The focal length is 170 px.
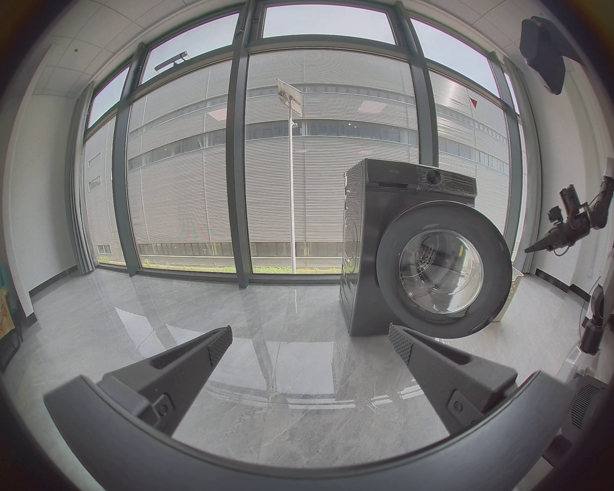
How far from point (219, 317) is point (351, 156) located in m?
1.411

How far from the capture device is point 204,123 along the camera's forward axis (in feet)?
3.298

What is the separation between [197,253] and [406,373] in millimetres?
1701

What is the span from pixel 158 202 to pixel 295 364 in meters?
1.708

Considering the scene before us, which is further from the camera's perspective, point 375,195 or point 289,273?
point 289,273

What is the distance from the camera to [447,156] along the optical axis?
958 mm

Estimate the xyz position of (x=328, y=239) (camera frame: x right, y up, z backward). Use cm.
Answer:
(17.3, 4.0, -128.6)

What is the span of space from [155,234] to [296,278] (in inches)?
57.35

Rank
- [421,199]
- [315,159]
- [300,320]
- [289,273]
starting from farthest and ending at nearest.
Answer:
[289,273], [315,159], [300,320], [421,199]

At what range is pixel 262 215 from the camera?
124.9 cm

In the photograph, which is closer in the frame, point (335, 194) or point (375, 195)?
point (375, 195)

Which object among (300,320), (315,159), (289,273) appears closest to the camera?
(300,320)

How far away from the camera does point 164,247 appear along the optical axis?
133.2 cm

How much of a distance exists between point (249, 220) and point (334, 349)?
1.061 m

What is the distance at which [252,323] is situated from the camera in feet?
2.879

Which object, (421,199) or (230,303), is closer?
(421,199)

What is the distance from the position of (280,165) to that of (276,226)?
1.499ft

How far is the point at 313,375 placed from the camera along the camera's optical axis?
0.576m

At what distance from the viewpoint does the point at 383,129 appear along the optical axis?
103.2 cm

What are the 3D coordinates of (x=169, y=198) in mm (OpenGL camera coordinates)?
(-1219, 412, -1194)

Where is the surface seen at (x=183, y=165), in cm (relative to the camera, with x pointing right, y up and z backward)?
(-102.8, 67.0, -110.9)

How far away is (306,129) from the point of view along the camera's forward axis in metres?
1.058

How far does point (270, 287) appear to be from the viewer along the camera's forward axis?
128.4cm
